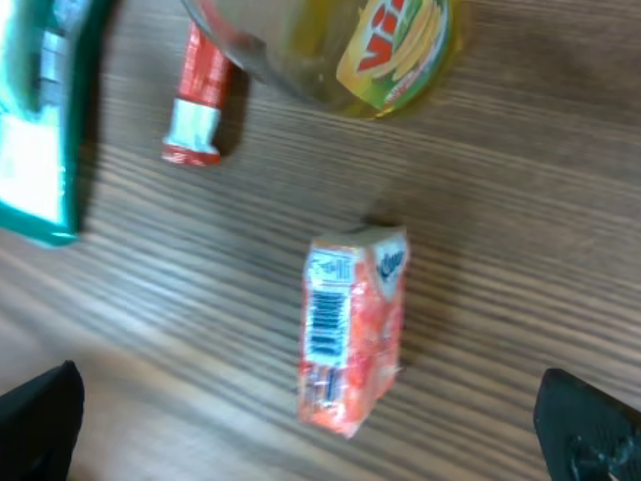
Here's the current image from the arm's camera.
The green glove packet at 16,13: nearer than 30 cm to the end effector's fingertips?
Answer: Yes
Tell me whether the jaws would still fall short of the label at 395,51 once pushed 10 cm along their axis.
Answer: No
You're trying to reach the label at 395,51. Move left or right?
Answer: Right
